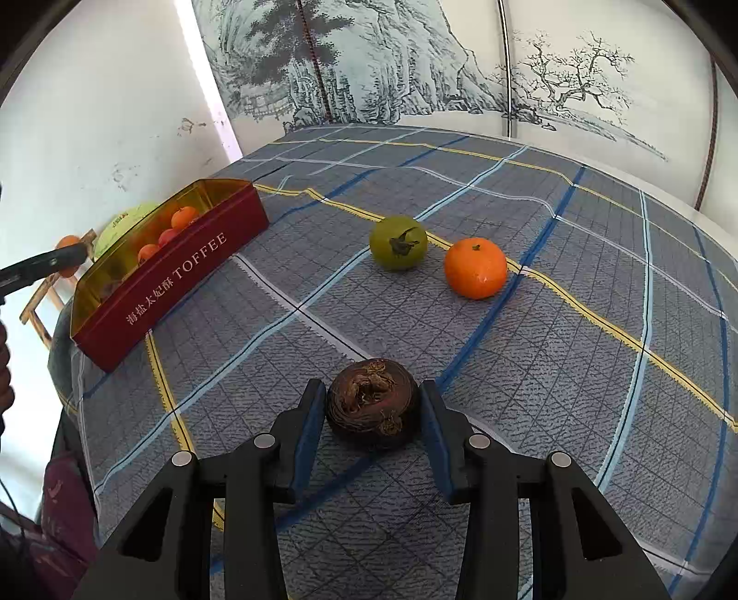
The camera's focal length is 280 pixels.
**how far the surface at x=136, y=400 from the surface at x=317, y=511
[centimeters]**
I get 16.0 cm.

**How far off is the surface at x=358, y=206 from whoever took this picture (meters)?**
That's 0.260 m.

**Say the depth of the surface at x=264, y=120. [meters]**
It's 0.771 m away.

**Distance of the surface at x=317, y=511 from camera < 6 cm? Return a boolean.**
False

